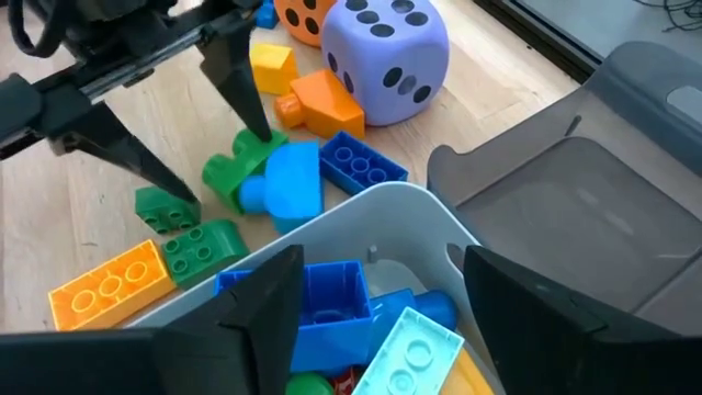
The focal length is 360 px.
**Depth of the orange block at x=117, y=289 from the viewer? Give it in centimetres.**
21.1 centimeters.

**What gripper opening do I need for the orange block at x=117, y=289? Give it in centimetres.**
3.6 centimeters.

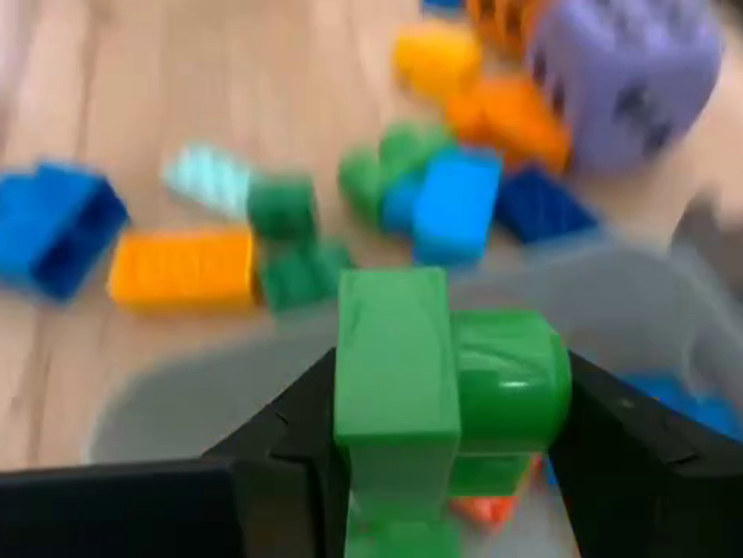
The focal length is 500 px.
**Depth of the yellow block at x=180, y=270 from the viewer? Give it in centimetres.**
23.7 centimeters.

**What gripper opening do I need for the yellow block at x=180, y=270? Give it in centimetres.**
3.9 centimeters.

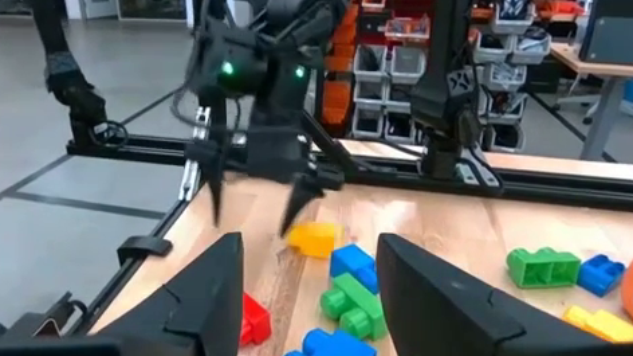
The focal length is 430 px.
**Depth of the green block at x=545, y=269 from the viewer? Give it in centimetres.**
46.1 centimeters.

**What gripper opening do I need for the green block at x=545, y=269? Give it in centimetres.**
4.0 centimeters.

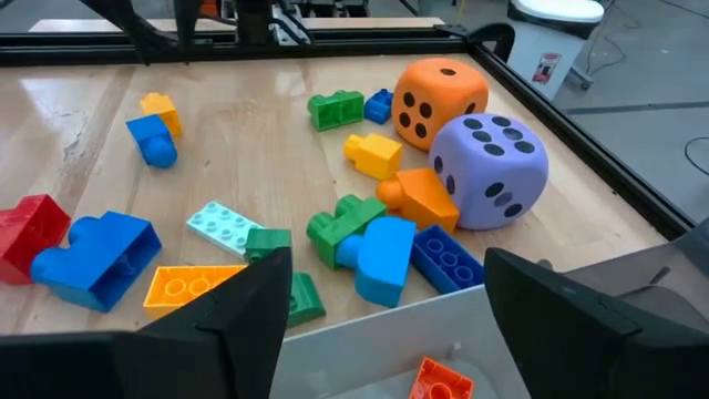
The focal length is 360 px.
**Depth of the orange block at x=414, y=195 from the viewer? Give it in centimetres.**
31.5 centimeters.

